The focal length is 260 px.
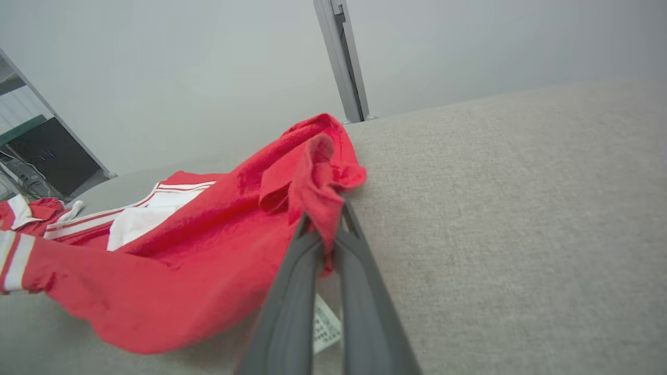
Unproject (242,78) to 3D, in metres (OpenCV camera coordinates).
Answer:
(-0.232, -0.275, 0.651)

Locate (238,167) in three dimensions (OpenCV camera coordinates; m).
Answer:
(-0.094, -0.017, 0.256)

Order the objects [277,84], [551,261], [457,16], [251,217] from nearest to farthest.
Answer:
[551,261] → [251,217] → [457,16] → [277,84]

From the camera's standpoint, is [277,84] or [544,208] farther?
[277,84]

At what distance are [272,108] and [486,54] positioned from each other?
52.4 centimetres

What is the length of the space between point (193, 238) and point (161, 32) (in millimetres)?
635

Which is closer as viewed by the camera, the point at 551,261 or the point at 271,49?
the point at 551,261

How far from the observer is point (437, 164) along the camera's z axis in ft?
0.785

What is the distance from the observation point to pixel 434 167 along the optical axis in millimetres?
237

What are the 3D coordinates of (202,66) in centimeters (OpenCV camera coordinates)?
(-33.4, -30.7, 64.7)

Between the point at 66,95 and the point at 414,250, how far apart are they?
1133 millimetres

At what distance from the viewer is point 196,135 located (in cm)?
78.9

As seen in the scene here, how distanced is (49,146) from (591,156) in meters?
2.449

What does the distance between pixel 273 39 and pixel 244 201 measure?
0.491 metres

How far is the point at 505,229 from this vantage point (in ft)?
0.555

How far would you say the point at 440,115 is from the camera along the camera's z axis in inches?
12.77

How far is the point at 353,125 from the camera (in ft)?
1.225

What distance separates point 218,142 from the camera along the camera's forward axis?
2.604 feet

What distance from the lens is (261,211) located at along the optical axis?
238 millimetres

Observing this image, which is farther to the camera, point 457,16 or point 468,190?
point 457,16

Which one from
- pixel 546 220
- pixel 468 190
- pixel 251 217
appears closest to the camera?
pixel 546 220

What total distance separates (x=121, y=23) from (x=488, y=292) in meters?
0.902

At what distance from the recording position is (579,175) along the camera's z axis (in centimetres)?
18.7
